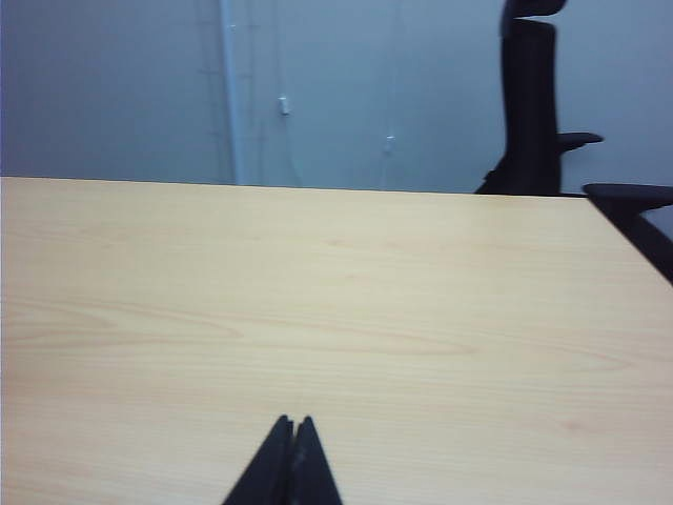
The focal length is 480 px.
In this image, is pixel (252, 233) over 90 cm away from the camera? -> nope
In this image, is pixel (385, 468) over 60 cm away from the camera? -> nope
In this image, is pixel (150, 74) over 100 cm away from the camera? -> yep
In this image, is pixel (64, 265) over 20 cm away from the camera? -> yep
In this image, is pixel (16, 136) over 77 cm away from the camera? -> yep
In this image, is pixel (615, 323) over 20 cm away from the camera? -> yep
